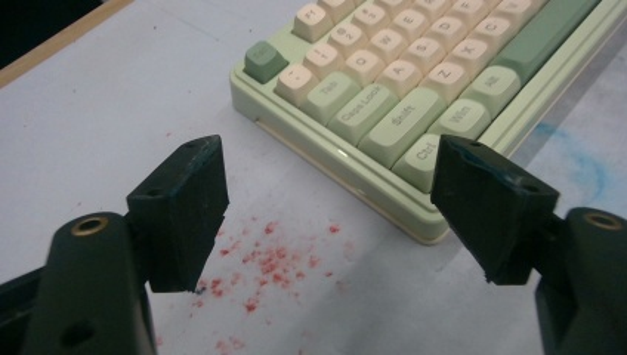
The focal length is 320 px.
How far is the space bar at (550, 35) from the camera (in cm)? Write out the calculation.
Physical size ≈ 1.7 cm
Edges: (533, 20), (560, 45)
Size in pixels = √((560 − 533)² + (45 − 20)²) = 37 px
Depth = focal length × physical size ÷ size in pixels = 320 × 1.7 ÷ 37 = 14.7 cm
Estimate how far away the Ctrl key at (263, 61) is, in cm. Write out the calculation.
Physical size ≈ 2.0 cm
Edges: (250, 75), (276, 48)
Size in pixels = √((276 − 250)² + (75 − 48)²) = 37 px
Depth = focal length × physical size ÷ size in pixels = 320 × 2.0 ÷ 37 = 17.3 cm
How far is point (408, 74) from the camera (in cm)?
15.0
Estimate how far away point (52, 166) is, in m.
0.221
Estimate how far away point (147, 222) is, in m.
0.072
